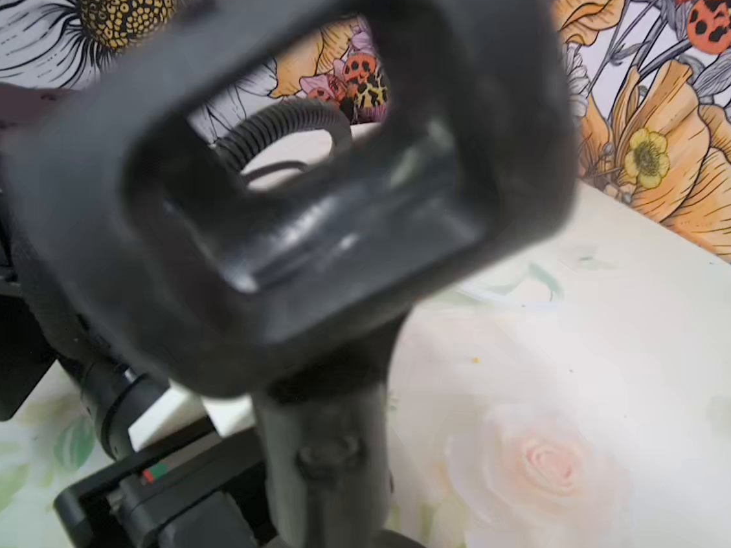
In camera coordinates, point (693, 211) has a depth of 464 millimetres.
As the crow flies, point (547, 528) to point (48, 407) is 292 millimetres.
The distance between the lens and point (547, 528) is 205 millimetres.
Between point (12, 255) and point (507, 440), the greater distance from the camera belongs to point (507, 440).
